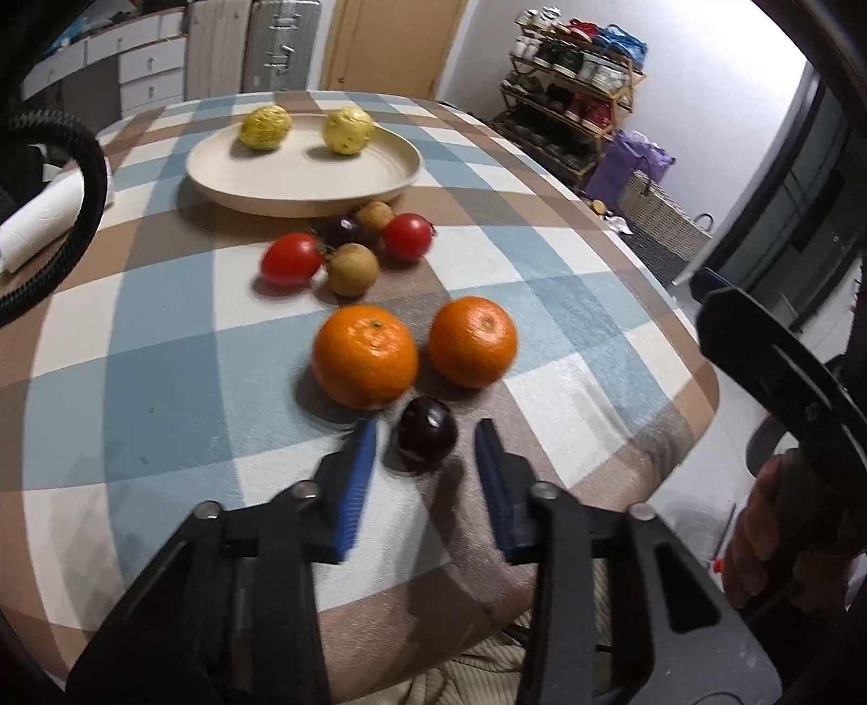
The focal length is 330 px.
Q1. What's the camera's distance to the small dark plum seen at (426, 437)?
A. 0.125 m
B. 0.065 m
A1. A

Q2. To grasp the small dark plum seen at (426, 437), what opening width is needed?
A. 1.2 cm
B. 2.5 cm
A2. B

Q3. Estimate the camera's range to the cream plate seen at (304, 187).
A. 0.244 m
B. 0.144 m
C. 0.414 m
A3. A

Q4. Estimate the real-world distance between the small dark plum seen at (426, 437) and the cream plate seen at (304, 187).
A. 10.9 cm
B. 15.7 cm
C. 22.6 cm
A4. C

